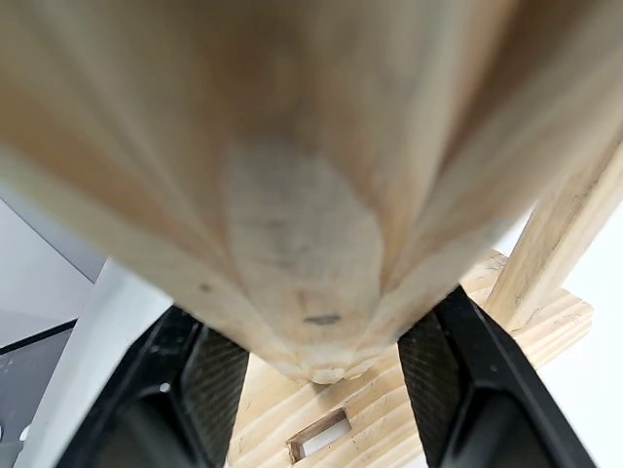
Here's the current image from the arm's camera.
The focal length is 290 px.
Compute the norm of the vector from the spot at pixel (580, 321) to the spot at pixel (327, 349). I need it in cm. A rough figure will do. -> 19
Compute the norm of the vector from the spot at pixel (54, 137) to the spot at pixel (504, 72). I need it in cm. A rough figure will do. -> 5
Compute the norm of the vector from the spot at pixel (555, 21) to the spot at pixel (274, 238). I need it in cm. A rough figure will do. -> 4
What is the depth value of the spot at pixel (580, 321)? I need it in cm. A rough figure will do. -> 18
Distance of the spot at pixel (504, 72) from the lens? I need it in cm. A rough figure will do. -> 3
